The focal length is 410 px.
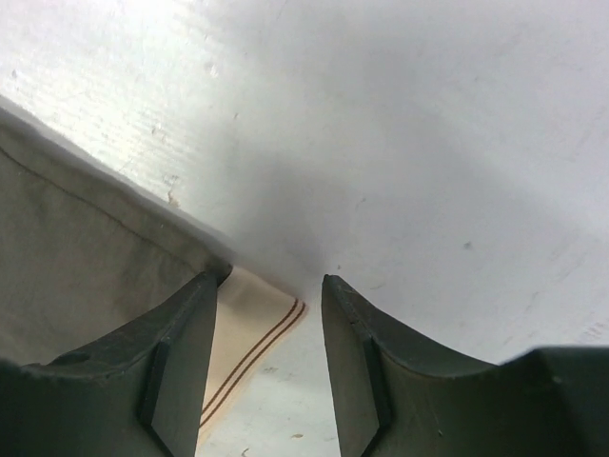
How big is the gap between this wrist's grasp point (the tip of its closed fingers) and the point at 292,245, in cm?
1.5

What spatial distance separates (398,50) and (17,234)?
0.462 ft

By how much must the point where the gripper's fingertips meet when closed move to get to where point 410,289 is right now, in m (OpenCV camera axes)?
(0.054, 0.006, 0.013)

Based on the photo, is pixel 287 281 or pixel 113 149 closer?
pixel 113 149

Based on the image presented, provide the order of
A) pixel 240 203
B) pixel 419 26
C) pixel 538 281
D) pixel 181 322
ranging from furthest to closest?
pixel 538 281, pixel 240 203, pixel 419 26, pixel 181 322

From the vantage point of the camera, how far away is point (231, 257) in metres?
0.150

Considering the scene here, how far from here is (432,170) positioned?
5.48 inches

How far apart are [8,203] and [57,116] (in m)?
0.038

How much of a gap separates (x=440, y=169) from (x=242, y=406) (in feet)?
0.439

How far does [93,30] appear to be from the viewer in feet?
0.367

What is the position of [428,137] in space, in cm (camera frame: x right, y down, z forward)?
(3.9, -2.9, 13.4)

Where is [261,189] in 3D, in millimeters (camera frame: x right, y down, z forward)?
(-15, -13, 138)

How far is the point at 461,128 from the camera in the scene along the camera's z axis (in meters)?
0.133

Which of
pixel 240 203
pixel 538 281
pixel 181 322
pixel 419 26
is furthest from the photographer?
pixel 538 281

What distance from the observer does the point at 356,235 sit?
0.149m

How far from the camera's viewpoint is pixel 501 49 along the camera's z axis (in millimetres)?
123

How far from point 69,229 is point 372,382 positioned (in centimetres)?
11.9

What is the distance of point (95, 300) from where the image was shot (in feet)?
0.506

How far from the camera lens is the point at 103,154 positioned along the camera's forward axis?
128 millimetres

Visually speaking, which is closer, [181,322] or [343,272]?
[181,322]

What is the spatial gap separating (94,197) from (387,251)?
0.104 m

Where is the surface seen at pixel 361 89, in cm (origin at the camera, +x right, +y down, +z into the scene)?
(1.7, -4.2, 12.5)

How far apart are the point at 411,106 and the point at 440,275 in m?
0.066

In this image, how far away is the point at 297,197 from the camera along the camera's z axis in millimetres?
140

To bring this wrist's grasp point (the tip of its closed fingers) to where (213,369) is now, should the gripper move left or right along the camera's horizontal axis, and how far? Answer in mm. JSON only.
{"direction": "left", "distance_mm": 26}

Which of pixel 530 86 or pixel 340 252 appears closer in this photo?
pixel 530 86

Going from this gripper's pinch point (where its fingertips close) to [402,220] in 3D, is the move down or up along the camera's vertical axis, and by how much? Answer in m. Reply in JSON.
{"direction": "up", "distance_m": 0.021}
